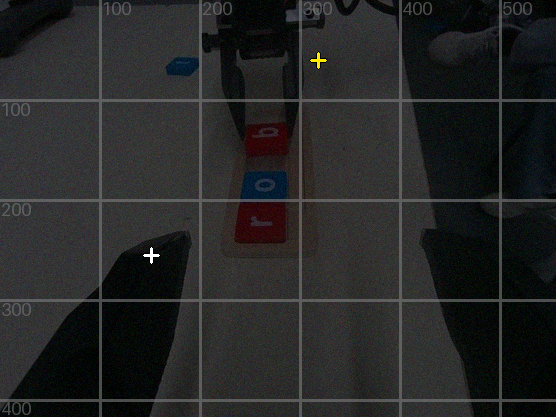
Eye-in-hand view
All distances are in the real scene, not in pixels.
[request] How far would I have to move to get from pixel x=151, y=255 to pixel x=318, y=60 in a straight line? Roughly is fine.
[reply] 37 cm
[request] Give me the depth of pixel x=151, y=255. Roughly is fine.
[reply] 8 cm
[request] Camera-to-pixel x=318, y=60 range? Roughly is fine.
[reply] 39 cm
